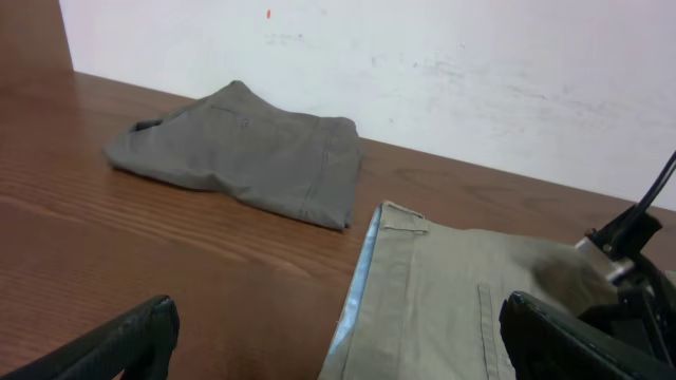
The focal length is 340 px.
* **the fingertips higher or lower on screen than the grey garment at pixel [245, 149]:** Lower
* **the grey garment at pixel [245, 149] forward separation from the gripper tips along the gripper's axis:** 326 mm
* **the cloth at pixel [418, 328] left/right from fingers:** Right: 68 mm
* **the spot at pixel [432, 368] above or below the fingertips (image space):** Below
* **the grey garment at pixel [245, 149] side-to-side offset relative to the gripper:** Left: 115 mm
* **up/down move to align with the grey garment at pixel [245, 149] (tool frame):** Down: 66 mm
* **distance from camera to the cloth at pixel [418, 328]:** 294 mm
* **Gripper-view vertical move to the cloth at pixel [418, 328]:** Down
